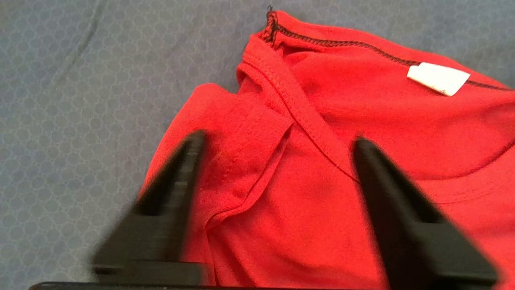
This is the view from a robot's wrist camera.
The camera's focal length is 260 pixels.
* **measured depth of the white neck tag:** 16 cm
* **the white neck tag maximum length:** 3 cm
